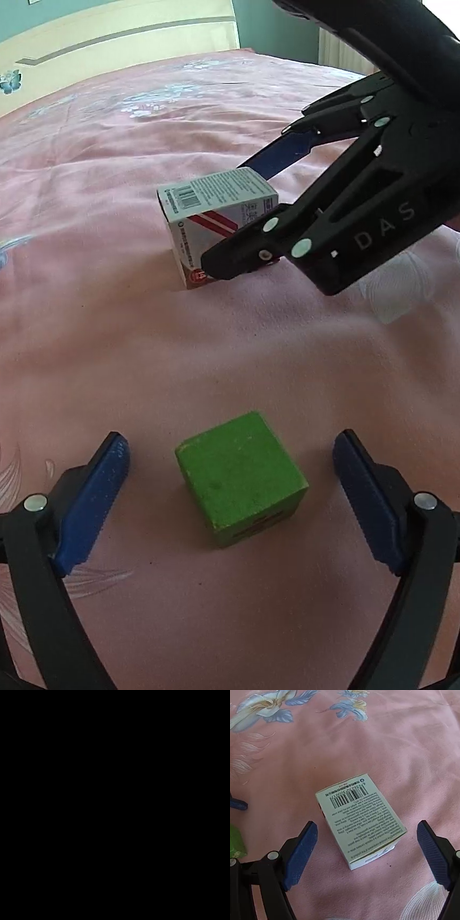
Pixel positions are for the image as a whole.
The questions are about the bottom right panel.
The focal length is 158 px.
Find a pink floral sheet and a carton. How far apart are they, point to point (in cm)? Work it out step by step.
Pink floral sheet: pixel (393, 717), depth ≈ 22.2 cm
Carton: pixel (360, 818), depth ≈ 9.9 cm
Offset across the image ≈ 13.0 cm
Depth offset = 22.2 - 9.9 = 12.3 cm
Distance = √(offset across the image² + depth offset²) = √(13.0² + 12.3²) = 17.9 cm
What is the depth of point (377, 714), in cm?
22.3
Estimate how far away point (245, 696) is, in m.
0.308
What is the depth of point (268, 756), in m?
0.179
